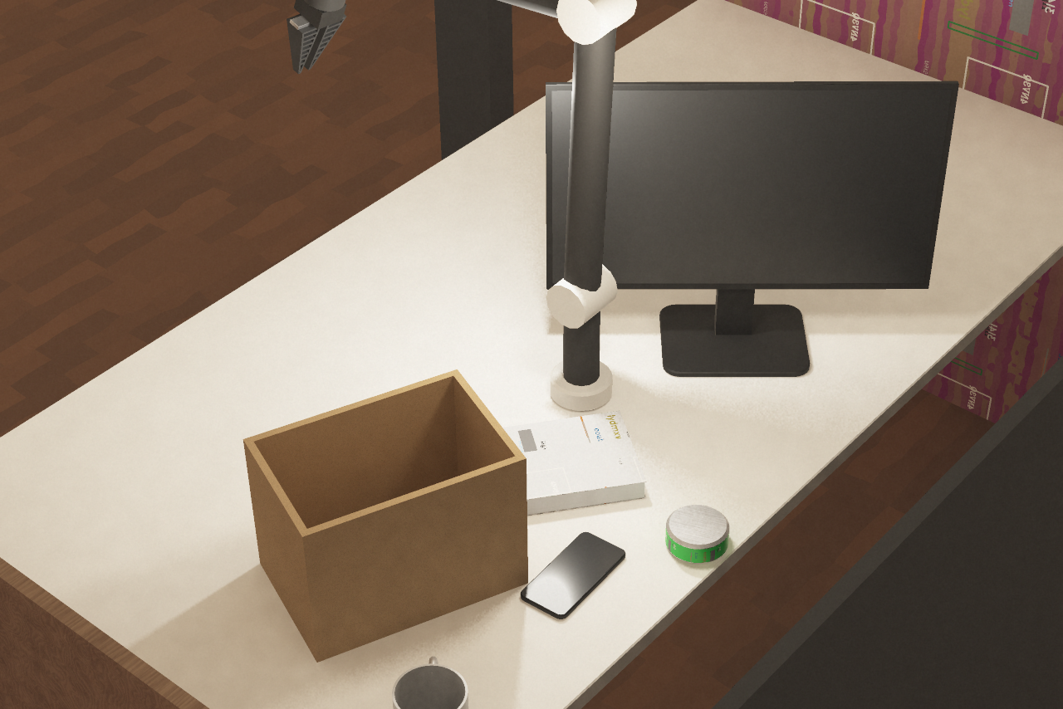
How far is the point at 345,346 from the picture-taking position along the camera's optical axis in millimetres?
2921

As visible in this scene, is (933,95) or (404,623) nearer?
(404,623)

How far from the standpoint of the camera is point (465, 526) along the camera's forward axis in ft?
7.89

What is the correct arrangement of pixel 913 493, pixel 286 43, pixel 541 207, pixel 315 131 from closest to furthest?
pixel 541 207
pixel 913 493
pixel 315 131
pixel 286 43

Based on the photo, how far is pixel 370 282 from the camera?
10.001ft

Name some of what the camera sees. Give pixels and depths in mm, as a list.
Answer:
- phone [572, 575]: 2523 mm
- can [697, 534]: 2543 mm

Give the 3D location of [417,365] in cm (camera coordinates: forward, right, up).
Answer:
(288.3, -17.2, -1.7)

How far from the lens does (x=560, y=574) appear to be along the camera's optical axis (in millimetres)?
2525

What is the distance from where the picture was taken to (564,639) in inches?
96.27

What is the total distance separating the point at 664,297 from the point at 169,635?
0.98 meters

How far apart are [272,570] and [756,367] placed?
807 millimetres

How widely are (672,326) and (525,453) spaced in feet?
1.27

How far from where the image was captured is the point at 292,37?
2791 millimetres

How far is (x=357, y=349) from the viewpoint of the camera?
291.6 centimetres

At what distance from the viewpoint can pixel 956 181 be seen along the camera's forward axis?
10.691ft

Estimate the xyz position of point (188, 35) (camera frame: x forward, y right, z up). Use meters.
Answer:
(5.115, -0.915, 0.852)

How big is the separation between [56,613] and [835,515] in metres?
1.88

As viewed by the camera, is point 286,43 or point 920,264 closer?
point 920,264
